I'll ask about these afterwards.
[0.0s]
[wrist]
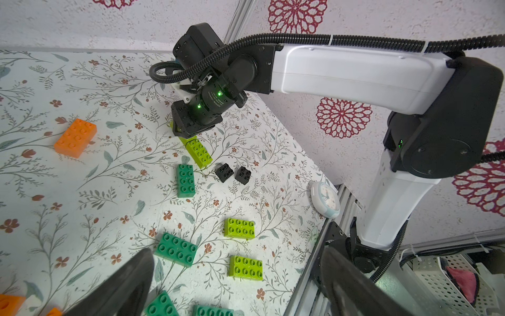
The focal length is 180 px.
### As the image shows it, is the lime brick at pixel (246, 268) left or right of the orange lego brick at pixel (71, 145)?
right

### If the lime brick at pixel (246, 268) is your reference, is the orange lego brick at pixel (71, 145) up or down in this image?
up

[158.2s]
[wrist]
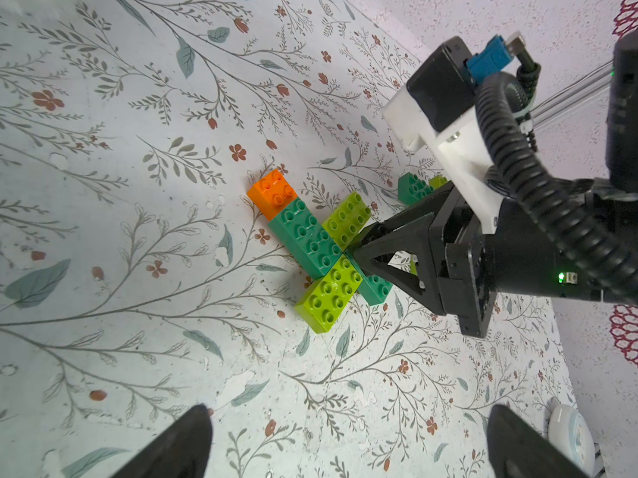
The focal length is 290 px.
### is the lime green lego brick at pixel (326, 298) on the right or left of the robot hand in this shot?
left

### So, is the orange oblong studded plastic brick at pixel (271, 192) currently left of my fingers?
yep

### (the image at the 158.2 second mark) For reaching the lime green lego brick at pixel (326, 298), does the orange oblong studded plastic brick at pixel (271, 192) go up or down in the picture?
down

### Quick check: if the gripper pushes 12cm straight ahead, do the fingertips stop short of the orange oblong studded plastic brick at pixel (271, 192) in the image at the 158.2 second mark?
yep

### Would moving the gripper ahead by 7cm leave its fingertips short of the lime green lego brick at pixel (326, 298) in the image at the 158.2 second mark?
yep

